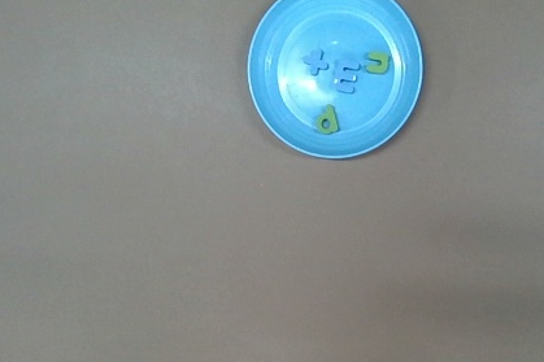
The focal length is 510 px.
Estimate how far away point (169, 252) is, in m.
0.64
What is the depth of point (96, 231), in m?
0.64
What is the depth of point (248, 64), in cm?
57.1
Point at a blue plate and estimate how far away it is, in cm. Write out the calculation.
Position in the image: (334, 66)
Endpoints: (248, 68), (422, 68)
Apparent size = 422 − 248 = 174 px
Actual size ≈ 19.9 cm
Distance = focal length × actual size ÷ apparent size = 510 × 19.9 ÷ 174 = 58.3 cm
